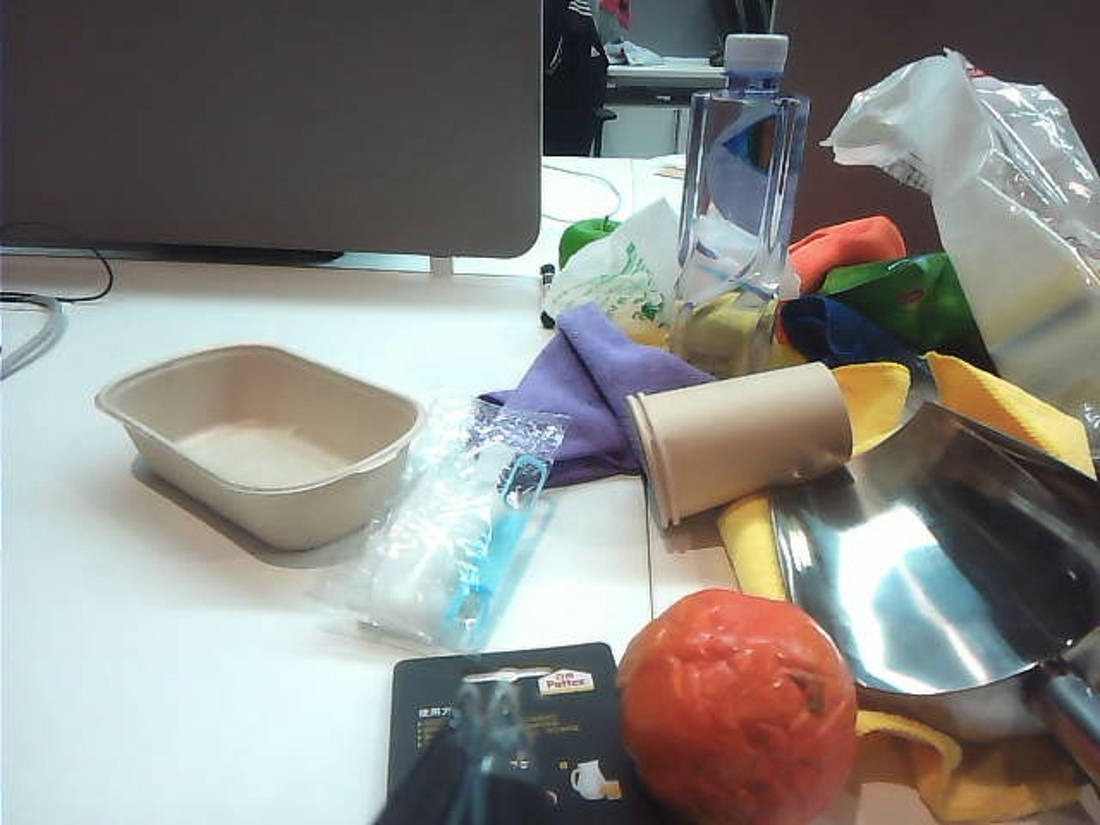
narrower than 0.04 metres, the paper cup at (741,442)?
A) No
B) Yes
A
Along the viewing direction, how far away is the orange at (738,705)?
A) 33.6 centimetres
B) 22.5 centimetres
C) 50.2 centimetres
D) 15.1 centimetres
B
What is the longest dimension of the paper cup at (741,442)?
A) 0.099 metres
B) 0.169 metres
A
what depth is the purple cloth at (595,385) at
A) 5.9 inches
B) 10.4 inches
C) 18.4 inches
C
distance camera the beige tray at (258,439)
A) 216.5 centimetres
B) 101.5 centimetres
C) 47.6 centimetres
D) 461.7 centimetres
C
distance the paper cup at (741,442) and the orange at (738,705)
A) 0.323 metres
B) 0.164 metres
B
